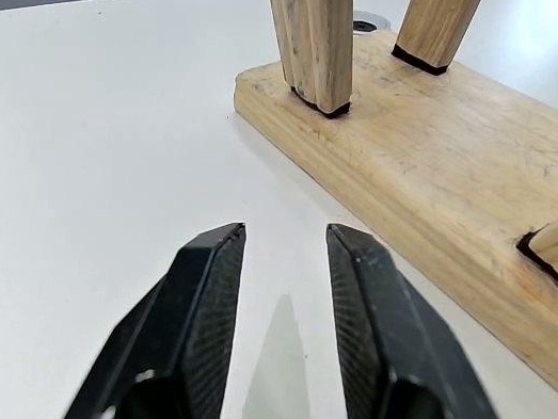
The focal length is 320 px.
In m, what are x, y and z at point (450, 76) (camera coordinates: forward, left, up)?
(0.213, -0.115, 0.089)

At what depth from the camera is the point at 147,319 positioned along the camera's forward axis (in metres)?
0.06

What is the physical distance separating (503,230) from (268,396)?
111mm

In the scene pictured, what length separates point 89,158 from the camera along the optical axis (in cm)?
19.2

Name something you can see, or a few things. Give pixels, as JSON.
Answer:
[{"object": "small round grommet", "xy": [366, 25]}]

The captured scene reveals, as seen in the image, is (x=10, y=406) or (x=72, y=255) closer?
(x=10, y=406)

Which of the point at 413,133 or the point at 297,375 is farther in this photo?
the point at 413,133

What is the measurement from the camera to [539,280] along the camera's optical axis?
112mm

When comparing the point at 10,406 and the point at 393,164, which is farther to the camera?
the point at 393,164

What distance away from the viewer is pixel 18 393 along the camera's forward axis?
0.366 feet

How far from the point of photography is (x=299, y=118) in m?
0.18

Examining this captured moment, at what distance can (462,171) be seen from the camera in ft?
0.49

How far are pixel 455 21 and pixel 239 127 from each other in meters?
0.14

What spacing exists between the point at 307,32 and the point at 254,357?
143 millimetres

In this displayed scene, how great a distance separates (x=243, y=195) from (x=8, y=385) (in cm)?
12.0

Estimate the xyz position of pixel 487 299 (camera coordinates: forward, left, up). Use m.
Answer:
(0.122, -0.081, -0.035)

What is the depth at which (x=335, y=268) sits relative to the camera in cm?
8.6

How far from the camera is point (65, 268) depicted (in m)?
0.14
